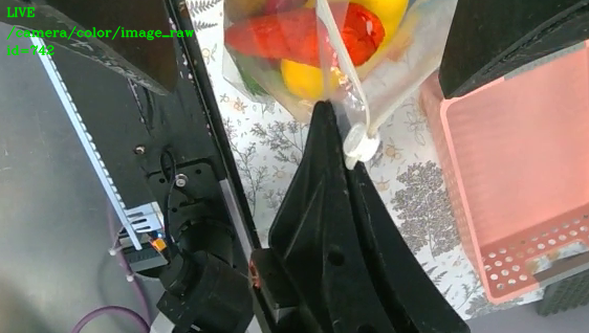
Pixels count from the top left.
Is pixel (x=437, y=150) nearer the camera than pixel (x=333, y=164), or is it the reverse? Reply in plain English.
That would be pixel (x=333, y=164).
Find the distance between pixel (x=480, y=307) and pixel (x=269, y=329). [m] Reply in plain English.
Approximately 0.576 metres.
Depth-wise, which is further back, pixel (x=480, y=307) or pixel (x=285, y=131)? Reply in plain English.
Pixel (x=480, y=307), I'd say.
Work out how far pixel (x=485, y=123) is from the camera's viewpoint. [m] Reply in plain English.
Close to 0.515 metres.
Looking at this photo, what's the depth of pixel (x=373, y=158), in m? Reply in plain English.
I'd say 0.522 metres.
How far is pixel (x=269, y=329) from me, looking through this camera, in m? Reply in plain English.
0.196 metres, roughly.
